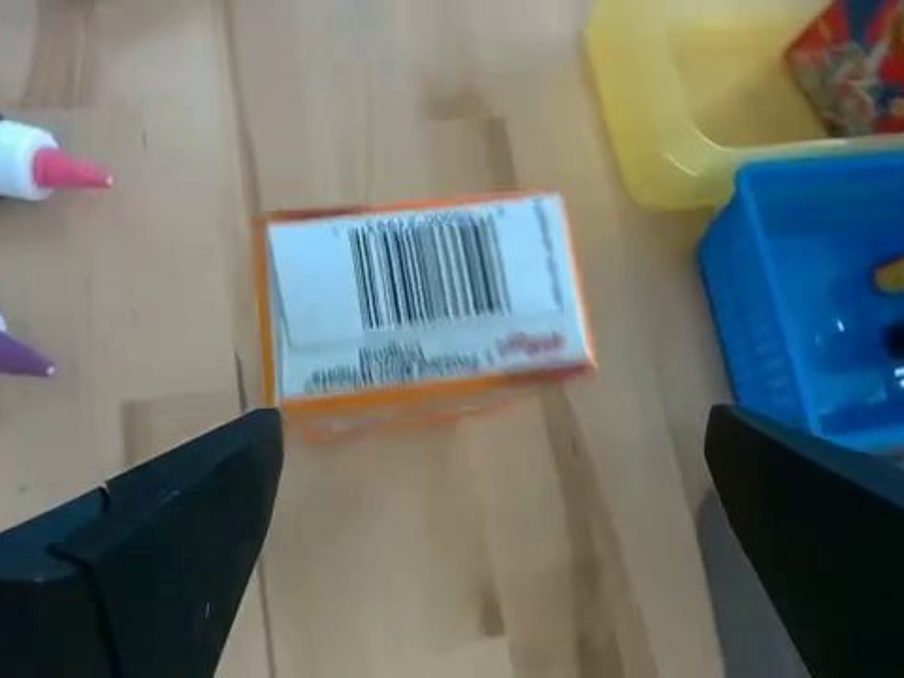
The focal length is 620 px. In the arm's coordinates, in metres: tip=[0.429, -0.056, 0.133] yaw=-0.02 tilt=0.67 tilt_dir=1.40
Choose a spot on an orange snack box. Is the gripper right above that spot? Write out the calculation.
Orange snack box: at (417, 309)
Going straight down, the gripper lands at: (437, 487)
Gap right in the picture ≈ -0.017 m
Gap up in the picture ≈ 0.028 m
Picture right, in the arm's axes = (cos(yaw), sin(yaw)) = (cos(-0.02), sin(-0.02)) = (1.000, -0.020)
Picture up, in the arm's axes = (-sin(yaw), cos(yaw)) = (0.020, 1.000)
Move = gap right × picture right + gap up × picture up = -0.017 × (1.000, -0.020) + 0.028 × (0.020, 1.000) = (-0.016, 0.028) m
New position = tip + move = (0.429, -0.056) + (-0.016, 0.028) = (0.413, -0.028) m
Length of the move = √((-0.016)² + 0.028²) = 0.032 m
Lined up (within 0.02 m)? 0.032 ≥ 0.02, so no
